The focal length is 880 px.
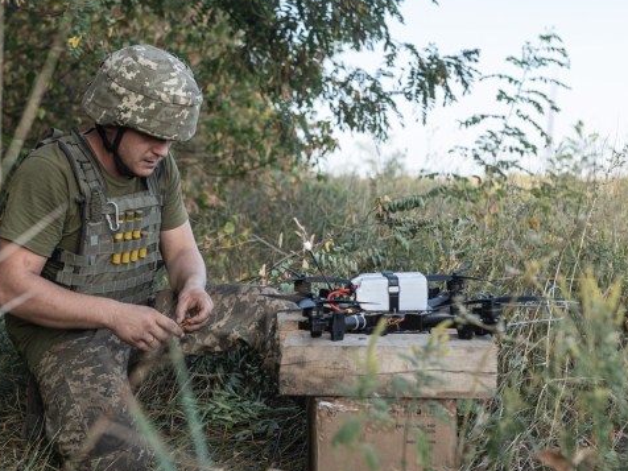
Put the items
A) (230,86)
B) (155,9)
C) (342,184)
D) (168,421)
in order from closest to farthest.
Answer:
(168,421) < (155,9) < (230,86) < (342,184)

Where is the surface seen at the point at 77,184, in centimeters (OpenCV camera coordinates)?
(-92, -20, 339)

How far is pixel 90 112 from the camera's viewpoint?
3.43 meters

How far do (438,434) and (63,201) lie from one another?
5.42 feet

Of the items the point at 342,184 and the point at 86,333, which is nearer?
the point at 86,333

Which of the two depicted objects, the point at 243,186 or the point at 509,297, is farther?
the point at 243,186

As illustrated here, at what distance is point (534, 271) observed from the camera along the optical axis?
209 cm

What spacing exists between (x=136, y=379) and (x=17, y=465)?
67cm

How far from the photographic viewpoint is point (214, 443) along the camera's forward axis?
3640mm

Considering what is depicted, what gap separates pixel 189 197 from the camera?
667 centimetres

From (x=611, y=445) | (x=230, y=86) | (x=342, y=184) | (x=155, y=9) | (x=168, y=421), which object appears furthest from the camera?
(x=342, y=184)

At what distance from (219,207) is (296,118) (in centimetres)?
127

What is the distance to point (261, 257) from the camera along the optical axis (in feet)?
19.4

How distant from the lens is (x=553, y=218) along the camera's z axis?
494 centimetres

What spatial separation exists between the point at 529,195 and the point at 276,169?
8.74 ft

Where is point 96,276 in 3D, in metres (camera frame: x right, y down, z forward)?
(-0.88, 0.17, 3.53)

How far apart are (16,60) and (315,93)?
2.70 meters

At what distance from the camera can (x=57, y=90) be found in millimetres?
6504

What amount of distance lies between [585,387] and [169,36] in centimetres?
413

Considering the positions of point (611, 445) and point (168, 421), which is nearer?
point (611, 445)

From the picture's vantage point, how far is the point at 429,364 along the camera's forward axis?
2.30 m

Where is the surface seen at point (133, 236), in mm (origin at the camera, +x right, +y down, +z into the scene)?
(-749, 5, 3627)

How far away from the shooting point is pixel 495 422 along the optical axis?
3467 millimetres
